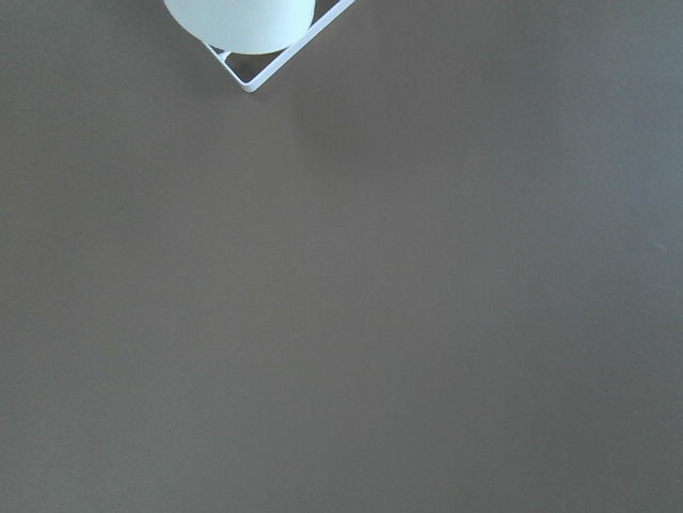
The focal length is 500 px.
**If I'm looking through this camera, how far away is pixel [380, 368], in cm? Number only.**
33.5

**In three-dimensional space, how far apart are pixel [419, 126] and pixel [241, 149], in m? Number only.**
0.122

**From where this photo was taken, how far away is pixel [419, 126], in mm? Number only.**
339

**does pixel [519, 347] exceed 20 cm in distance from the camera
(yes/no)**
Yes.

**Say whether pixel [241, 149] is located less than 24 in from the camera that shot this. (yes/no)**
Yes.

